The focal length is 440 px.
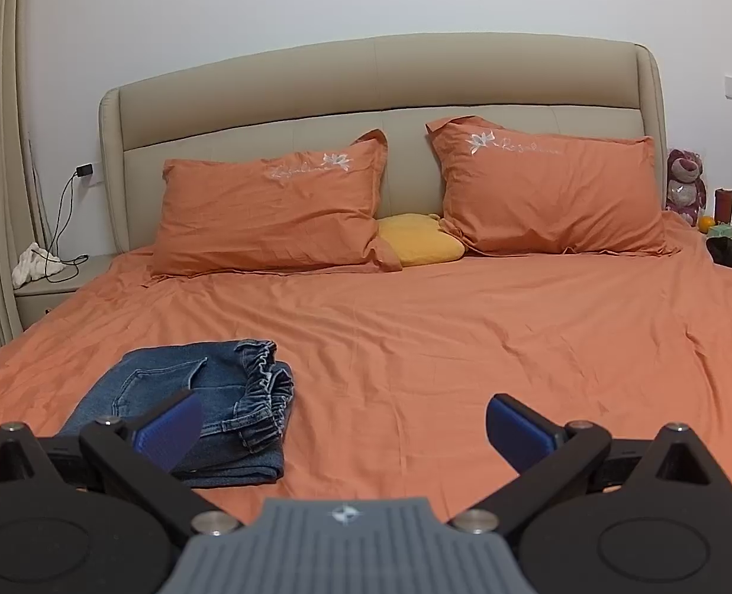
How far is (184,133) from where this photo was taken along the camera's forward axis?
1232mm

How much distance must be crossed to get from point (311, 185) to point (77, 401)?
0.729 m

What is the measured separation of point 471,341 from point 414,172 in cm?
64.6

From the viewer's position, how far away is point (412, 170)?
1186mm

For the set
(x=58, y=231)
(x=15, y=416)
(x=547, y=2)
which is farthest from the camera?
(x=58, y=231)

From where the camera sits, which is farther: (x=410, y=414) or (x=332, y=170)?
(x=332, y=170)

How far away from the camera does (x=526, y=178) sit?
102.3 cm

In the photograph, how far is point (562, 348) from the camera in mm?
637

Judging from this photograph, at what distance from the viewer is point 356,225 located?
3.407 ft

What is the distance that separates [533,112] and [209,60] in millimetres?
1011

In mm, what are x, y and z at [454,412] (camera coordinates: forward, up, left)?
(540, -148, -114)

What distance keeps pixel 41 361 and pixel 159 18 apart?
45.17 inches

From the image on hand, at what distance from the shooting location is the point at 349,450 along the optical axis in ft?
1.618

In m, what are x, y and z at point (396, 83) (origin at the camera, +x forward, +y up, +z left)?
(1.149, 0.612, -0.089)

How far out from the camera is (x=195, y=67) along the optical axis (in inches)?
46.83

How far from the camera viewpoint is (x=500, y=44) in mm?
1087

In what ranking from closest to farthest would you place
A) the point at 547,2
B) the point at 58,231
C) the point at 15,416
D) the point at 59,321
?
the point at 15,416 → the point at 59,321 → the point at 547,2 → the point at 58,231

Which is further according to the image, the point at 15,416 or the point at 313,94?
the point at 313,94

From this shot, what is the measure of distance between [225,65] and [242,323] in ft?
2.835

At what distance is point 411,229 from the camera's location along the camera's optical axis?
1094 millimetres

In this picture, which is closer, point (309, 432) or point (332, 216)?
point (309, 432)

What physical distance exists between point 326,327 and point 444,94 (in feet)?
2.604

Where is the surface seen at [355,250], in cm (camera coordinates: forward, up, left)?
(102.5, 10.9, 2.3)
